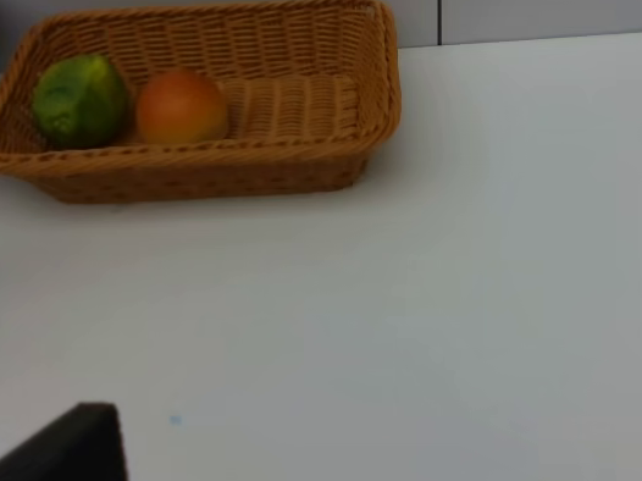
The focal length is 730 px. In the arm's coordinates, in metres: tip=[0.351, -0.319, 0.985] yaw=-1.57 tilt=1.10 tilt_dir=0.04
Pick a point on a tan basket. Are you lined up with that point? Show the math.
Tan basket: pixel (237, 172)
Where the gripper would land if lowered straight down: below the picture
Offset right in the picture ≈ -0.120 m
Offset up in the picture ≈ 0.316 m
Picture right, in the arm's axes = (cos(yaw), sin(yaw)) = (cos(-1.57), sin(-1.57)) = (0.001, -1.000)
Picture up, in the arm's axes = (-sin(yaw), cos(yaw)) = (1.000, 0.001)
Move = offset right × picture right + offset up × picture up = -0.120 × (0.001, -1.000) + 0.316 × (1.000, 0.001) = (0.316, 0.120) m
Target = tip + move = (0.351, -0.319) + (0.316, 0.120) = (0.667, -0.199) m
Distance to move = √(0.316² + 0.120²) = 0.338 m
Lined up (within 0.02 m)? 0.338 ≥ 0.02, so no
